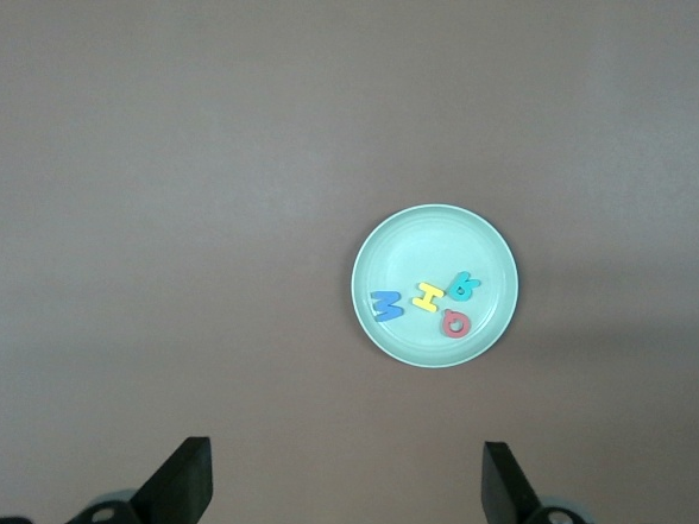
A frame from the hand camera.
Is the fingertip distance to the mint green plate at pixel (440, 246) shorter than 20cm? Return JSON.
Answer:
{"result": false}
